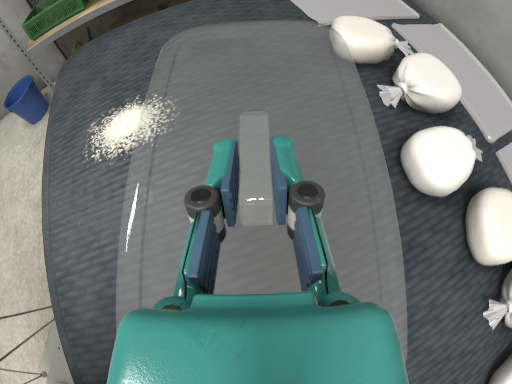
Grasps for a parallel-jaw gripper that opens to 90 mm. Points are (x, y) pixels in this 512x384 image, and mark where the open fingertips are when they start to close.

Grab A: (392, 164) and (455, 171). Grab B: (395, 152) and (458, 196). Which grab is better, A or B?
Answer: B

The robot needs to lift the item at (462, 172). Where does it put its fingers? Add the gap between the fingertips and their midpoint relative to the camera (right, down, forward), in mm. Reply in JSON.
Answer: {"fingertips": [[400, 139], [458, 193]], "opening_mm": 90, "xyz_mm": [189, -27, 231]}

